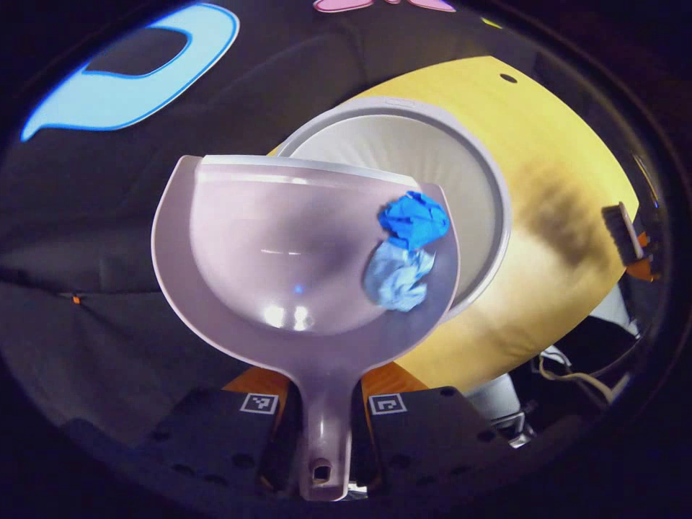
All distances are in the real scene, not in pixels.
Question: So how far is the point at (265, 278) from the point at (400, 258)? Round it.
Answer: 9 centimetres.

Question: How much farther off is the point at (400, 258) than the point at (378, 386)? Round it.
Answer: 6 centimetres.

Question: Pick the nearer of the point at (265, 278) and the point at (210, 392).
Answer: The point at (210, 392).

Question: What distance separates the point at (210, 392) from the point at (368, 171)? Round it.
Answer: 17 centimetres.

Question: What distance separates the point at (496, 168) from the camera? Round it.
Answer: 13 centimetres.

Question: Report the depth value at the point at (453, 281). Round it.
Answer: 13 centimetres.

